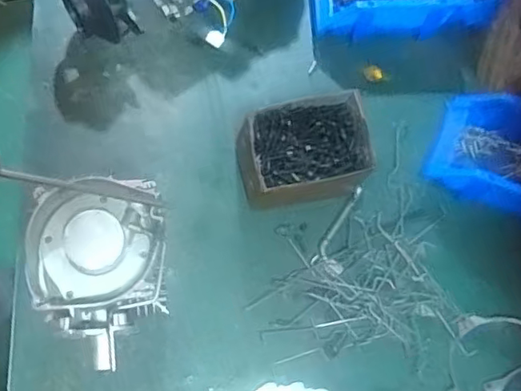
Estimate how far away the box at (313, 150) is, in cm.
65.9
